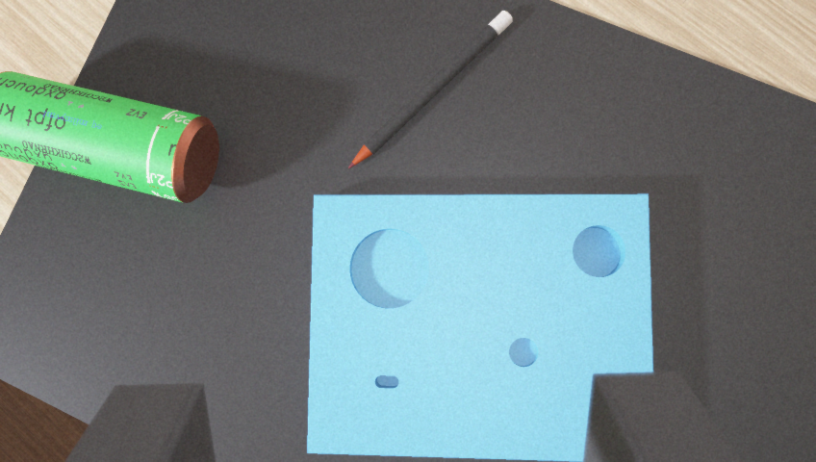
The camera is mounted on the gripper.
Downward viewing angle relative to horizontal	82 deg
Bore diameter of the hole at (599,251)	1.2 inches
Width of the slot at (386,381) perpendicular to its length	0.3 inches
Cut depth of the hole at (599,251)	0.5 inches
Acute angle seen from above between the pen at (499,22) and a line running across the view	44 deg
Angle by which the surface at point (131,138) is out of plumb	89 deg
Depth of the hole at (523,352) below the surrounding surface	0.3 inches
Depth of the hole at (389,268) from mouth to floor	0.3 inches
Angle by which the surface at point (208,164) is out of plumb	0 deg
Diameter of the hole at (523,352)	0.6 inches
